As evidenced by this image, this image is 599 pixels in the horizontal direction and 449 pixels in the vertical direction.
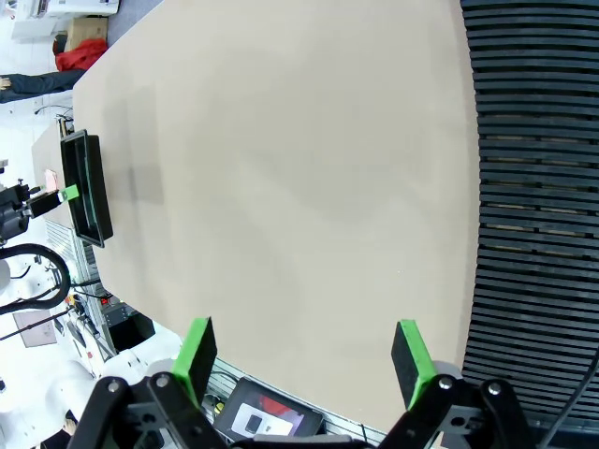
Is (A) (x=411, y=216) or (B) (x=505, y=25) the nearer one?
(B) (x=505, y=25)

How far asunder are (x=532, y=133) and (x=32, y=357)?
3585 mm

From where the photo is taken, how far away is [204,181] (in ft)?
1.42

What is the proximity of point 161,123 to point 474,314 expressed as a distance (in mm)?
482

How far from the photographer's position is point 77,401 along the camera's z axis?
24.43 inches

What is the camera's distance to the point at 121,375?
761 mm

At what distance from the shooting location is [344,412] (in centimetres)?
38.6

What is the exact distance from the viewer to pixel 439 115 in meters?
0.24

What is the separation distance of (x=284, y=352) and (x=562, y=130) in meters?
0.39

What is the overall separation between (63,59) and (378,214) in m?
3.17

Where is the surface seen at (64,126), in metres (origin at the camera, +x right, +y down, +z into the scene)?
(-1.206, -0.551, 1.357)

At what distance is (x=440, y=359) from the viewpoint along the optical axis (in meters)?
0.29

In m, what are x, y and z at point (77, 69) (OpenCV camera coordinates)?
(-1.944, -1.442, 2.221)

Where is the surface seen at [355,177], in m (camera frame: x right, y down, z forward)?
(0.051, -0.051, 0.298)

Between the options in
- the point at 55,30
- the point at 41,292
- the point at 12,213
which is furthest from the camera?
the point at 55,30

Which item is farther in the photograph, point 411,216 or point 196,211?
point 196,211

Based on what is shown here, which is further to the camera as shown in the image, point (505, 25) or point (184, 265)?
point (184, 265)

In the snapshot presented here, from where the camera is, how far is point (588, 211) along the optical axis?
0.17 m

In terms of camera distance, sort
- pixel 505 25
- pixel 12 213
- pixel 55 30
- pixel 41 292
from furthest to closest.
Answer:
pixel 55 30 > pixel 41 292 > pixel 12 213 > pixel 505 25

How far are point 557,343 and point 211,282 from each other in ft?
1.44

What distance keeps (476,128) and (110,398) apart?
0.885 ft

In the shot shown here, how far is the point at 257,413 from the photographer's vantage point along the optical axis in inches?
26.61

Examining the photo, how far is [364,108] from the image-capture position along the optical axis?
10.77 inches
